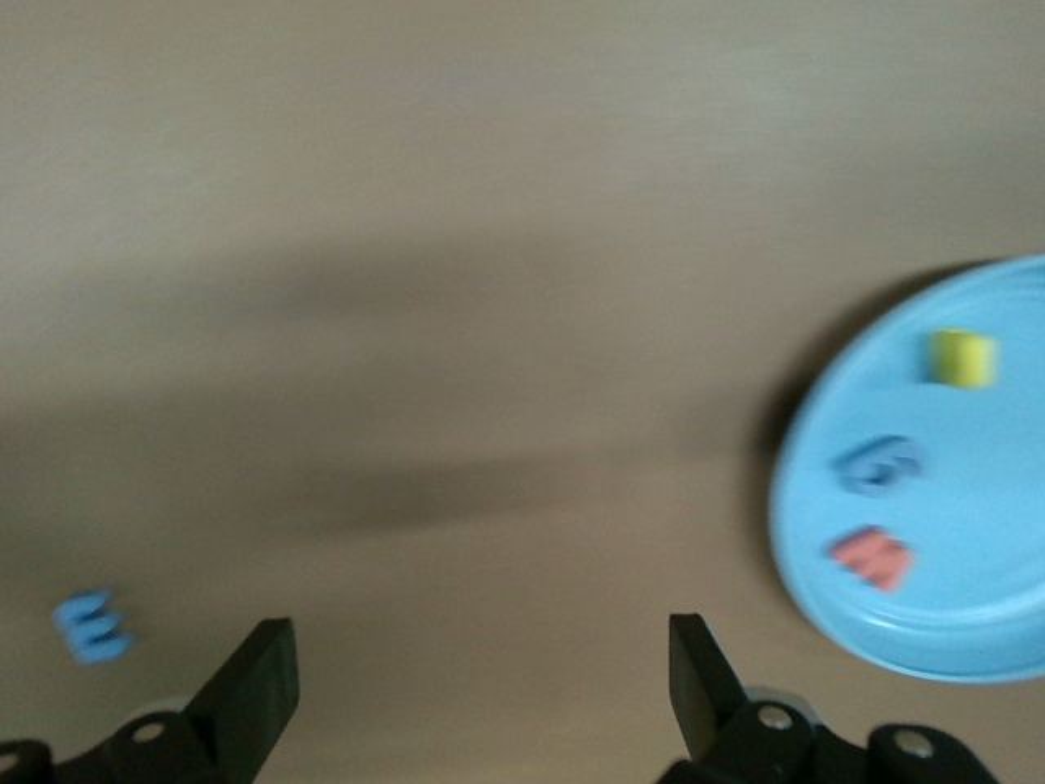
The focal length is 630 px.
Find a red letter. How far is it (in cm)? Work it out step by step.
Pixel: (871, 559)
Edge pixels: (857, 574), (886, 532)
Span in pixels = sqrt((886 - 857)^2 + (574 - 532)^2) = 51 px
True span: about 2.4 cm
Depth = focal length * true span / span in pixels = 630 * 2.4 / 51 = 29.6 cm
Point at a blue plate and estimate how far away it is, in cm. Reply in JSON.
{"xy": [982, 539], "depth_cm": 29.4}
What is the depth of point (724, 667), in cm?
12.2
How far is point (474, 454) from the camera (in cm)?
29.0
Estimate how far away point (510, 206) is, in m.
0.256
